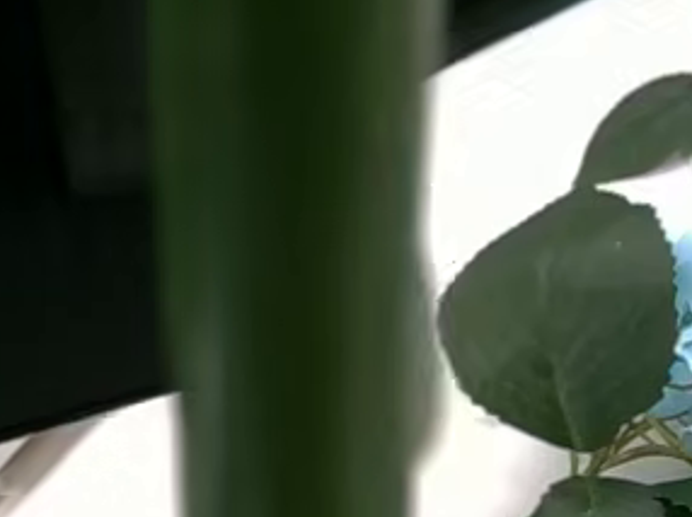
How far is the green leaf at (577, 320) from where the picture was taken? 31.8 cm
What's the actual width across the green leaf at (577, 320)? 8.4 cm
